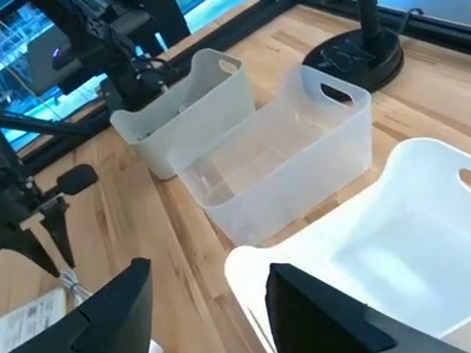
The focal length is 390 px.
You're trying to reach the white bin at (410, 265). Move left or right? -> right
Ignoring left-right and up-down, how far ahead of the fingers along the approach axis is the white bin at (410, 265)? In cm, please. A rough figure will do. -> 19cm
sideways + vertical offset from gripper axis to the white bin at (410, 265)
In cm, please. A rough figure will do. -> 18cm right and 10cm down
